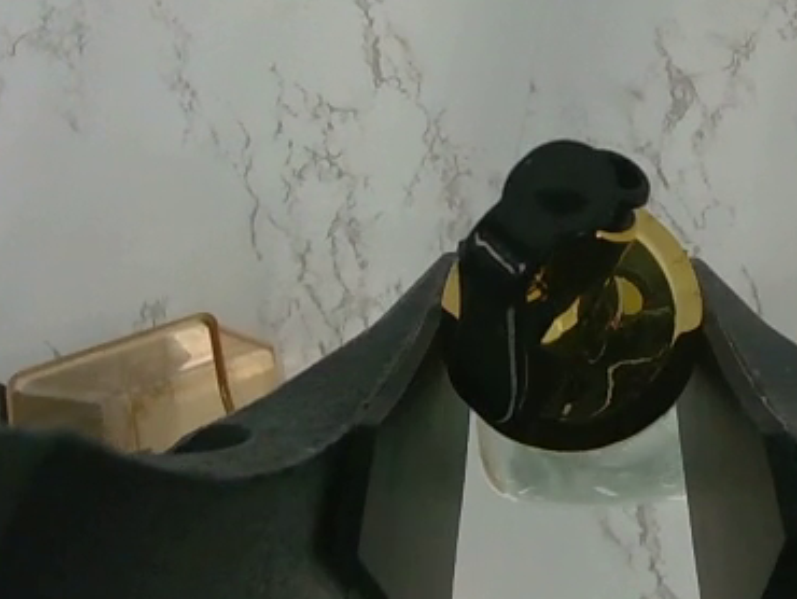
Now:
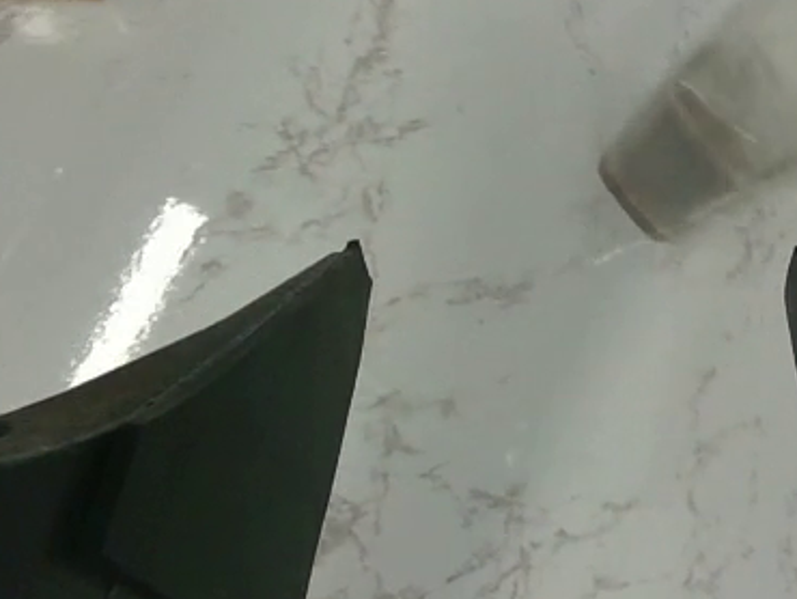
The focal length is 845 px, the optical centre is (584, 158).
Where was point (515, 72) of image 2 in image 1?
out of view
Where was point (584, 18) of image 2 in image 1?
out of view
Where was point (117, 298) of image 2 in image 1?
out of view
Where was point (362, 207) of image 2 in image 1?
out of view
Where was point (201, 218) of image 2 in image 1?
out of view
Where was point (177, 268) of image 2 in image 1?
out of view
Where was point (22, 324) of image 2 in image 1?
out of view
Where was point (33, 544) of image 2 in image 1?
on the gripper
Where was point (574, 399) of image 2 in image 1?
out of view
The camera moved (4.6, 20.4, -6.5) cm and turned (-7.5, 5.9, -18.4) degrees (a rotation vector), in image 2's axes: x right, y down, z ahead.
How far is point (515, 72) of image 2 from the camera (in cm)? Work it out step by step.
Match in image 1: out of view, so can't triangulate
Depth ≈ 41.7 cm
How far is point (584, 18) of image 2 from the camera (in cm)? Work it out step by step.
Match in image 1: out of view, so can't triangulate
Depth ≈ 42.7 cm
